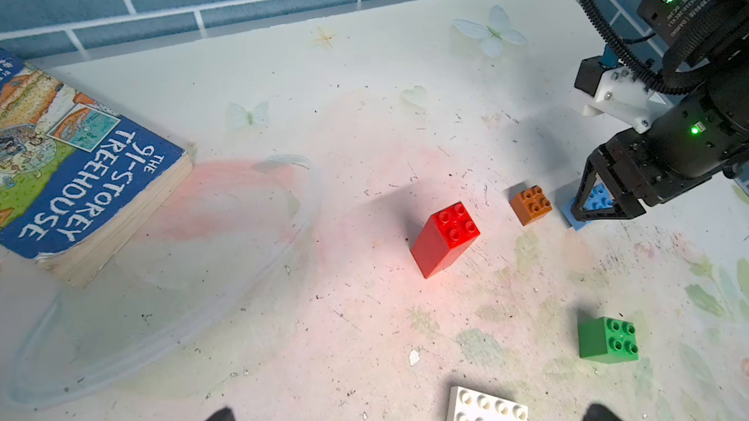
Lateral offset, tool tip to the book at x=29, y=159 (inches)? A rough figure will do.
12in left
